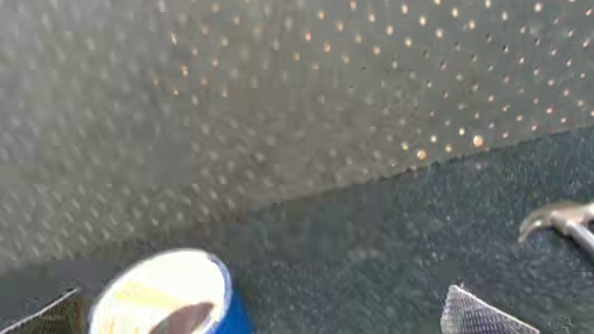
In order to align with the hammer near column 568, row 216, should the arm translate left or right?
Right.
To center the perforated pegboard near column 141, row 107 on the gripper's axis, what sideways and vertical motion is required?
Move 11.0 cm left and 3.5 cm down.
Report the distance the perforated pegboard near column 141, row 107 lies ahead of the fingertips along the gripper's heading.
Approx. 24.4 cm.
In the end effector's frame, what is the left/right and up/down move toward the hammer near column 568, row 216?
It's 19.5 cm right and 7.1 cm down.
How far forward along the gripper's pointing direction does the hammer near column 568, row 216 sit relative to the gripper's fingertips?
13.9 cm ahead.
